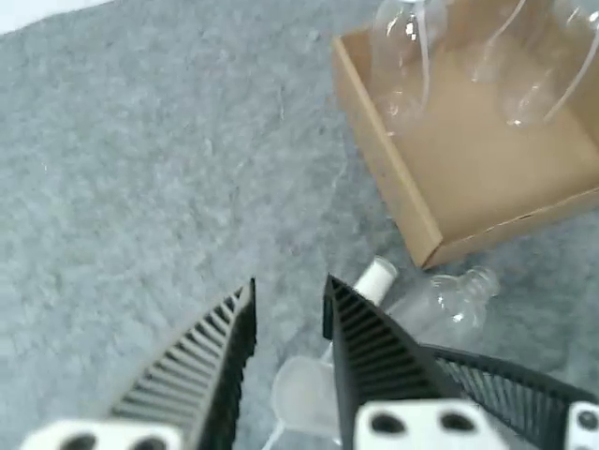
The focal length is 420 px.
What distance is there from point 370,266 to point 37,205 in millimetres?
250

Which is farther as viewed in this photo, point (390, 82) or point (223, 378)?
point (390, 82)

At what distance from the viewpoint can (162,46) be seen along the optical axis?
35.6 cm

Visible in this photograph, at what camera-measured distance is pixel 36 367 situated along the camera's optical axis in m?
0.281

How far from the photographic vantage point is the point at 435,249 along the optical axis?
23.9 cm

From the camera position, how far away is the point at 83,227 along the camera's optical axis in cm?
30.8

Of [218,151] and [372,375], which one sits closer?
[372,375]

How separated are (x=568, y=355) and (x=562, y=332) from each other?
0.045 ft

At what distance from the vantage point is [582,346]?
253 millimetres

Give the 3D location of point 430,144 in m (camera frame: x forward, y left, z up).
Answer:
(0.318, -0.100, 0.063)

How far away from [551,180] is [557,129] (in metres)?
0.044

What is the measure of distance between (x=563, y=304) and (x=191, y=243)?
0.806 ft

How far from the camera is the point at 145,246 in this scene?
11.77 inches

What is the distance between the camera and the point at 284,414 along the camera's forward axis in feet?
0.824

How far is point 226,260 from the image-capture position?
0.293 metres

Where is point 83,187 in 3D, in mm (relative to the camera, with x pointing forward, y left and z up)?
(319, 161, 31)

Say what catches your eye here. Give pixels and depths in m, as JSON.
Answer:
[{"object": "white cap", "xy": [376, 276], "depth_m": 0.265}]
